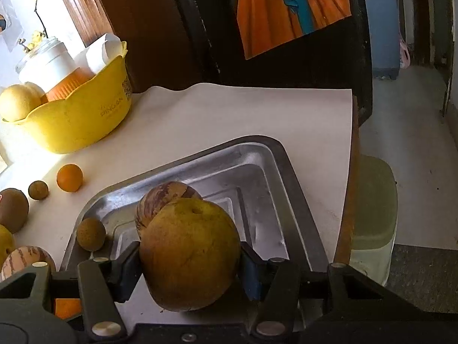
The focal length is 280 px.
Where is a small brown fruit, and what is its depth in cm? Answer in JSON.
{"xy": [91, 232], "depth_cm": 22.9}
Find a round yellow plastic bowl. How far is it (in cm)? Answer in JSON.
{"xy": [66, 125], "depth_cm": 33.5}
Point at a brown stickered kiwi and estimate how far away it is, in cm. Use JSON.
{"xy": [10, 207], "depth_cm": 28.4}
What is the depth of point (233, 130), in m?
0.30
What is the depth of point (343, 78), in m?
0.93
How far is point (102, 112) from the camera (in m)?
0.35
